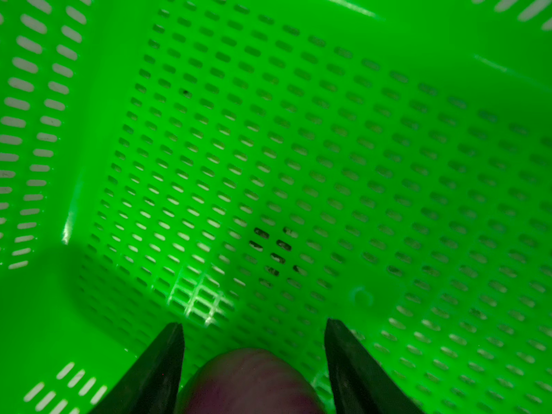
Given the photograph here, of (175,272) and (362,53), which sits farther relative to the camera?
(175,272)

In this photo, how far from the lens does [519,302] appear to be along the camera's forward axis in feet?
0.352

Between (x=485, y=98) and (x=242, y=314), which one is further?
(x=242, y=314)

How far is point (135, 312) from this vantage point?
0.411 feet

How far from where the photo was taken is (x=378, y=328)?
0.374ft

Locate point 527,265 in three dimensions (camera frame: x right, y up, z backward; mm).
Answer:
(99, -22, -105)

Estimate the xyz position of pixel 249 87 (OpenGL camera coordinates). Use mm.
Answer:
(-12, 50, -101)

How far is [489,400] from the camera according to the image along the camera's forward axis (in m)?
0.115

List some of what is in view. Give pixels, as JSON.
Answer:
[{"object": "purple onion", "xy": [247, 380]}]

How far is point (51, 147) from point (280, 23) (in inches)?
4.54

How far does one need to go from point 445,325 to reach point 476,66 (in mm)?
99

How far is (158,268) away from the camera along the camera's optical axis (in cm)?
12.0

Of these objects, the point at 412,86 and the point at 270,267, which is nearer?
the point at 412,86

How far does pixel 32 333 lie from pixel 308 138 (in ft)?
0.572

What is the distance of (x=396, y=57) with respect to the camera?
0.096m

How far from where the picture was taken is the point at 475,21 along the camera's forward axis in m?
0.090

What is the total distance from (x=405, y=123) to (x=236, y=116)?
0.071 meters

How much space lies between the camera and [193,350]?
0.125 metres
